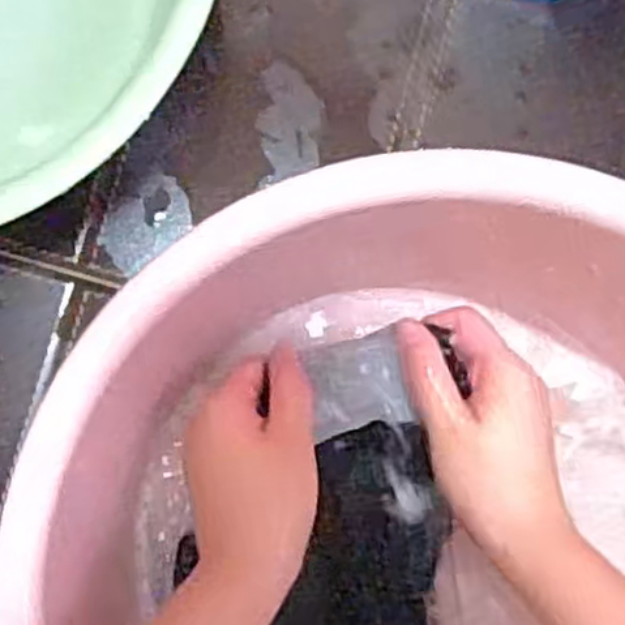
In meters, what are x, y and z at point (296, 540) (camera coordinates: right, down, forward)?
(-0.008, 0.094, 0.389)

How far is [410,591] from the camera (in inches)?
18.68

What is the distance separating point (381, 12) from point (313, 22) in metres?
0.038

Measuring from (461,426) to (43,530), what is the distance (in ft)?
0.619

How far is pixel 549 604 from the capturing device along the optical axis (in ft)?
1.312

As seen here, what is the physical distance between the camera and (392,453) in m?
0.463

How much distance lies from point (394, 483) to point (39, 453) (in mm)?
186

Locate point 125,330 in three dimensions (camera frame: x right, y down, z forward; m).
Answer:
(-0.074, 0.007, 0.356)

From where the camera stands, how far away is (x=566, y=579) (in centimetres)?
40.1

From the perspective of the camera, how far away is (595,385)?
1.603ft

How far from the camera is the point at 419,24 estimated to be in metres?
0.517

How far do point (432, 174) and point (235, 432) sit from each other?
0.135 m

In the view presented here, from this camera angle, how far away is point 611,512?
1.612ft

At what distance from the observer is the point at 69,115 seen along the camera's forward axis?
465mm

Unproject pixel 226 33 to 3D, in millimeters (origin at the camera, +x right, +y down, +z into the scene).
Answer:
(-49, -157, 506)

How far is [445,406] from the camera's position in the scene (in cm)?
42.9
